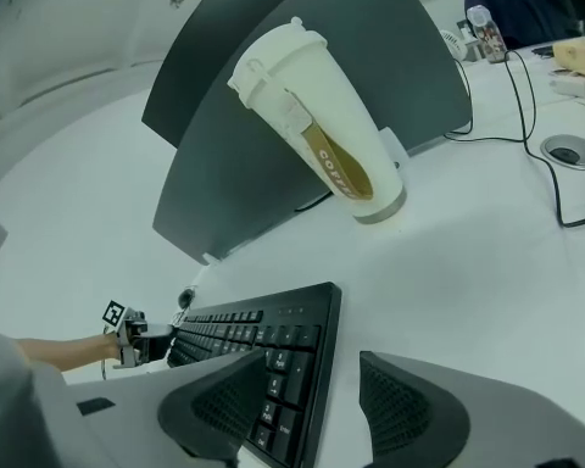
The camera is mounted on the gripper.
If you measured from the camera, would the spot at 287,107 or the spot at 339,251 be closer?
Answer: The spot at 287,107
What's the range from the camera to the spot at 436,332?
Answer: 3.1 in
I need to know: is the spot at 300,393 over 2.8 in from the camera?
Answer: Yep
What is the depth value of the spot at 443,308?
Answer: 3.3 in
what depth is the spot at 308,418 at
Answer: 3.1 in
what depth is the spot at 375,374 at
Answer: 2.8 in
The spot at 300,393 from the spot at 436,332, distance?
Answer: 3.7 in
